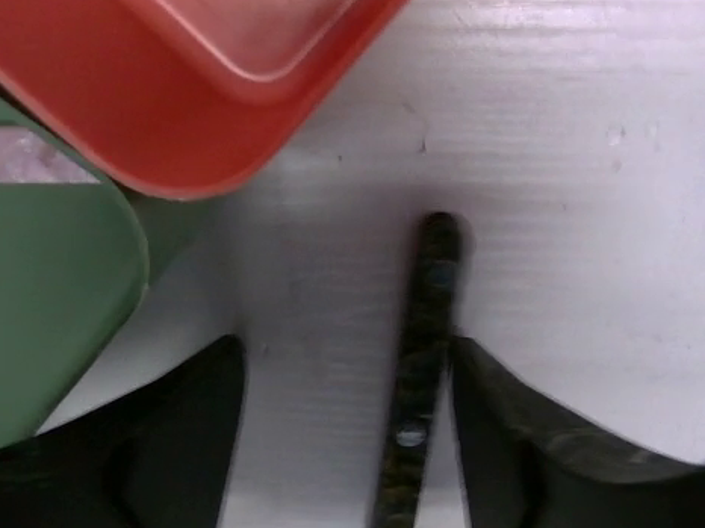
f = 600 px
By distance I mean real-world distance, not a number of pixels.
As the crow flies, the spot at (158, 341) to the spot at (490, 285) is 3.3 inches.
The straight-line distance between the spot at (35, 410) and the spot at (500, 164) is 5.2 inches.
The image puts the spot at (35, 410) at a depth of 6.1 inches.
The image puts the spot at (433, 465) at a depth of 6.4 inches.
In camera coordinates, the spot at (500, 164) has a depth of 5.1 inches.
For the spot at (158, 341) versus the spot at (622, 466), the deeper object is the spot at (158, 341).
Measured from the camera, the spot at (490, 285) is 5.6 inches away.
